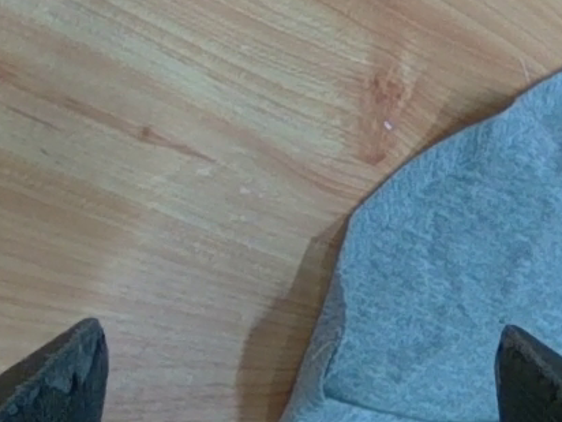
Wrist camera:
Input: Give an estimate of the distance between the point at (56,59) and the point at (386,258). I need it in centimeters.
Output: approx. 10.5 cm
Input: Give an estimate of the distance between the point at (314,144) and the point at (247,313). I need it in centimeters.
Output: approx. 4.9 cm
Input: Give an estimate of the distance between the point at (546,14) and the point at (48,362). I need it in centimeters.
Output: approx. 20.5 cm
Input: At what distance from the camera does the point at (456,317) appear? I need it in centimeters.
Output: approx. 26.3 cm
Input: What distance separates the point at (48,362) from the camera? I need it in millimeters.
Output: approx. 123 mm
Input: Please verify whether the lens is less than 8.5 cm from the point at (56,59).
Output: no
